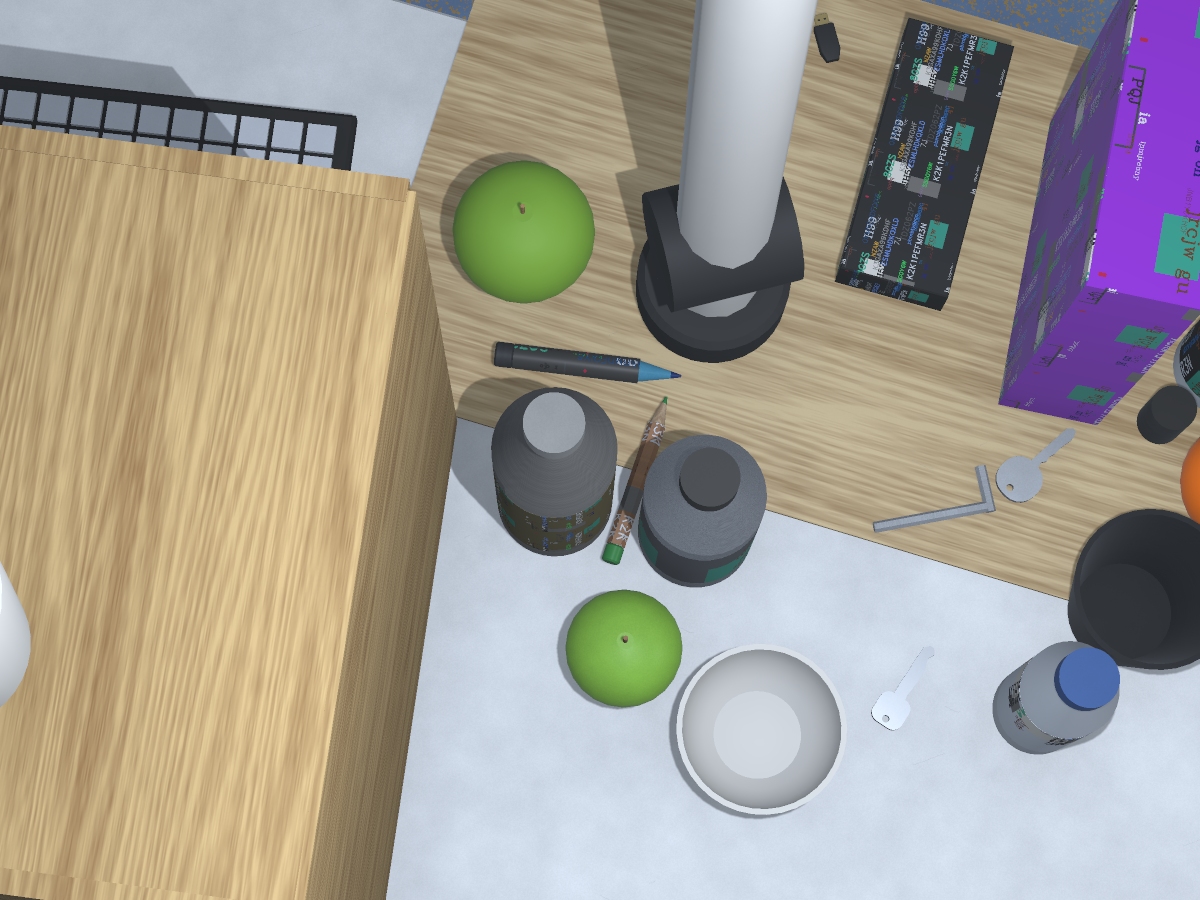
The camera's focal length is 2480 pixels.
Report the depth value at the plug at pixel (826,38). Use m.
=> approx. 1.42 meters
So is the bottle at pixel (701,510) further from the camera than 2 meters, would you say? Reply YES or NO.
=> NO
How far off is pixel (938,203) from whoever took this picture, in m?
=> approx. 1.38 meters
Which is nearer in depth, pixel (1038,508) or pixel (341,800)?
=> pixel (341,800)
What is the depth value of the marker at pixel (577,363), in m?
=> approx. 1.37 meters
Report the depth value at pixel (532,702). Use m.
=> approx. 1.35 meters
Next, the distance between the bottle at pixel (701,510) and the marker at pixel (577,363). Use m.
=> approx. 0.17 meters
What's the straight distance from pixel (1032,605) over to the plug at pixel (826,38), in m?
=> approx. 0.35 meters
